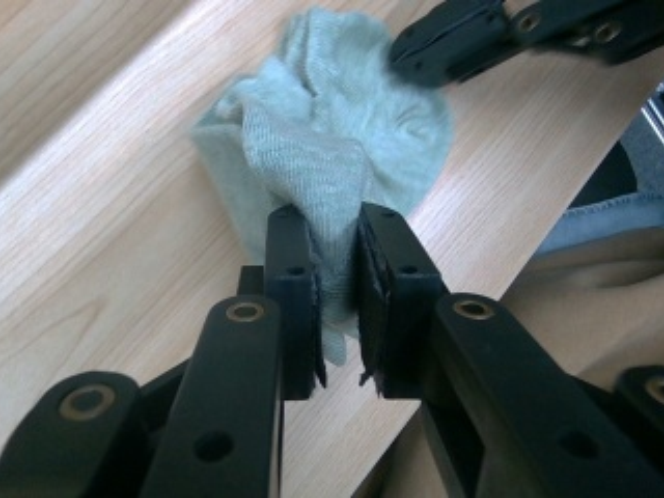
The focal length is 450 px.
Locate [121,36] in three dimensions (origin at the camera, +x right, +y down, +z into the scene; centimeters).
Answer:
(-7.4, -7.4, 15.1)

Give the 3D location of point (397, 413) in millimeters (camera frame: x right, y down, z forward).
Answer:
(27, 70, 193)

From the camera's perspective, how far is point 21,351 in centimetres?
14.2

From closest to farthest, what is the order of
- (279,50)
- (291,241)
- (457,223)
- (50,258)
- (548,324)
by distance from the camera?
(291,241), (50,258), (279,50), (457,223), (548,324)

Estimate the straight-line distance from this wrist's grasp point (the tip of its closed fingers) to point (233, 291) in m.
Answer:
0.066

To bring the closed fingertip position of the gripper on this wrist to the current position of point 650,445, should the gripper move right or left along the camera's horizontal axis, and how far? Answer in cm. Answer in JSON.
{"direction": "right", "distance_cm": 3.9}

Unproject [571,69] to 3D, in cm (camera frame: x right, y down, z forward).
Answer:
(11.4, -8.6, 22.3)

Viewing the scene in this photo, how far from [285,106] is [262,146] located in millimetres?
70

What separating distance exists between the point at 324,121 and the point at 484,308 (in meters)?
0.108

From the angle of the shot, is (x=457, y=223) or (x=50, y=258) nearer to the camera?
(x=50, y=258)

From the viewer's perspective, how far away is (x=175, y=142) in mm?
159

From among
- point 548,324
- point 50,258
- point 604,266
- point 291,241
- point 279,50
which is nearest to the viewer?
point 291,241

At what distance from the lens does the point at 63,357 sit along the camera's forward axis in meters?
0.146

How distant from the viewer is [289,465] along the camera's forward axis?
0.176 metres

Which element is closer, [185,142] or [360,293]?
[360,293]

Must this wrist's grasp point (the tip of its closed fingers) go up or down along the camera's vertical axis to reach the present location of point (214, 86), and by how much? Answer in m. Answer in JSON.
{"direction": "up", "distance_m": 0.068}

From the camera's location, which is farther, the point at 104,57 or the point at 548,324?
the point at 548,324

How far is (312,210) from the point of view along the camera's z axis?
0.320ft

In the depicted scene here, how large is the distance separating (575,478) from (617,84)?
24.3 cm

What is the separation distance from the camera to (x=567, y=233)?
0.301 meters

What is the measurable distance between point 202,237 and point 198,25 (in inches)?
3.05

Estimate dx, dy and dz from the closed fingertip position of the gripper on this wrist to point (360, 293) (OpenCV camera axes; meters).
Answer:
(0.005, 0.002, -0.013)

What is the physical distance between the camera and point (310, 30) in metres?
0.163

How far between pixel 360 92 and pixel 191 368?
137mm

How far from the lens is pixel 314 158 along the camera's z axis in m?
0.096

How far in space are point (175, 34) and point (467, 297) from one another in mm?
141

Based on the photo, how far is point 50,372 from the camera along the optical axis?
0.476 feet
